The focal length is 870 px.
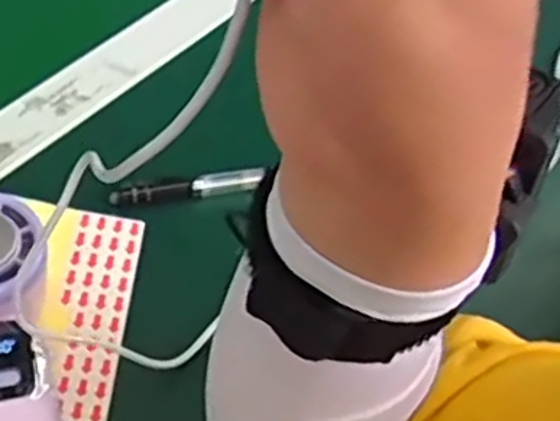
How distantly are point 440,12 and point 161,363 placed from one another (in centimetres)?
28.1

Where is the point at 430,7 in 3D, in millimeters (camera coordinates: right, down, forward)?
(25, -34, 154)

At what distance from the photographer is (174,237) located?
0.456 meters

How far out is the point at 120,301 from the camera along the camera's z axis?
1.436ft

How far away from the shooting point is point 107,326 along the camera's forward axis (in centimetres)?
42.7

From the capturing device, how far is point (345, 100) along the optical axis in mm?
169

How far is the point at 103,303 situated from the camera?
43.6cm

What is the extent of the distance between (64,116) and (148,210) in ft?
0.304

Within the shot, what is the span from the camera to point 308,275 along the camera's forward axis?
236 millimetres

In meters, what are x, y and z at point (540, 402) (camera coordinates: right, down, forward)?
(0.078, 0.058, 0.277)

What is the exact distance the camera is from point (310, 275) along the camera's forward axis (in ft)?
0.771

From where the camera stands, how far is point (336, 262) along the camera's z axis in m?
0.228

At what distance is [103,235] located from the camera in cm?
46.0

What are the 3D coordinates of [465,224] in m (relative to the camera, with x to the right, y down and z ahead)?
(0.041, 0.003, 0.207)
